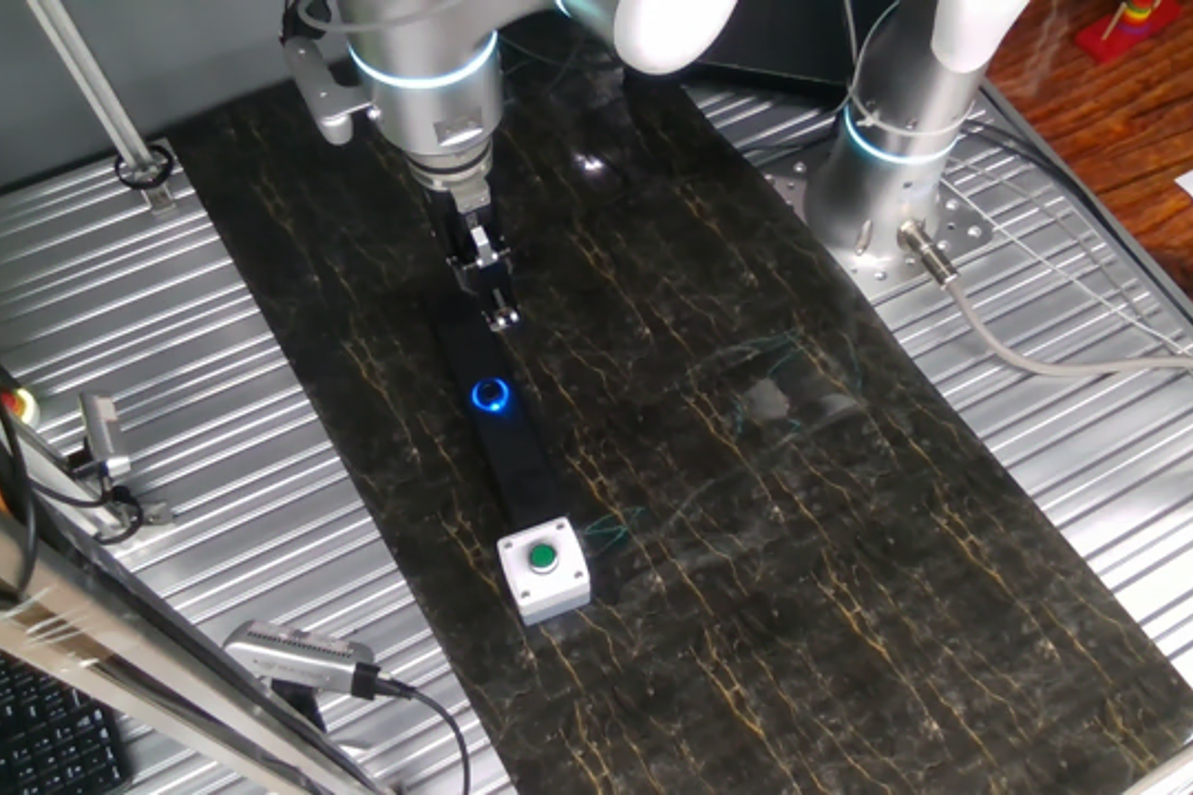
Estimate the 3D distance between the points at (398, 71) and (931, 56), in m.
0.527
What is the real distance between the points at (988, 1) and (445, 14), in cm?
50.5
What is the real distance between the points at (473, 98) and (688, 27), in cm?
16.5
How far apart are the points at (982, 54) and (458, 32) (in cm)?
54.7
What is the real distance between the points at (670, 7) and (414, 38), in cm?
16.5
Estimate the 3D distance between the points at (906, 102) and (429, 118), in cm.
52.0
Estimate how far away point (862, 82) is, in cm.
104.3
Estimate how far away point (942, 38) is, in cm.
92.6
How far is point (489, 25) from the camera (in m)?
0.685
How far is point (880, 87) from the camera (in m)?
1.019
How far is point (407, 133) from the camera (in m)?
0.726
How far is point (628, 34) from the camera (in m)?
0.626
